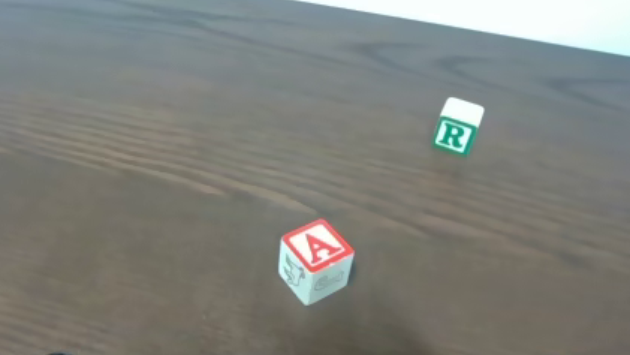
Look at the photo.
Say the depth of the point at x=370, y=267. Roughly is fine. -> around 29 cm
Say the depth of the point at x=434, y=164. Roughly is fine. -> around 38 cm
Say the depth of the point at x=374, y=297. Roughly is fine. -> around 28 cm
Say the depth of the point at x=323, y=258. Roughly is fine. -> around 26 cm
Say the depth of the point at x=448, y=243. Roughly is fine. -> around 32 cm
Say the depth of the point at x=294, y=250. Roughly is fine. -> around 26 cm
